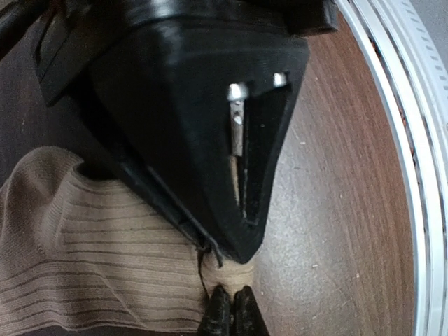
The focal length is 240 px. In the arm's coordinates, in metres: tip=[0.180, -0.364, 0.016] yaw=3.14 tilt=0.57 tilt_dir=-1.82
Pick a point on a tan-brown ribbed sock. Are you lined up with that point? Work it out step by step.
Tan-brown ribbed sock: at (91, 258)
Where the gripper would land: (228, 288)
Offset right in the picture: about -0.063 m
Offset up in the picture: about 0.015 m
Picture right, in the arm's axes = (cos(yaw), sin(yaw)) = (cos(3.14), sin(3.14)) = (-1.000, 0.002)
Picture up, in the arm's axes = (-sin(yaw), cos(yaw)) = (-0.002, -1.000)
Move = offset right * picture right + offset up * picture up = -0.063 * (-1.000, 0.002) + 0.015 * (-0.002, -1.000) = (0.063, -0.015) m
New position = tip + move = (0.180, -0.364) + (0.063, -0.015) = (0.243, -0.379) m
Length of the move = sqrt(0.063^2 + (-0.015)^2) = 0.065 m
Lined up (within 0.02 m)? 0.065 >= 0.02, so no
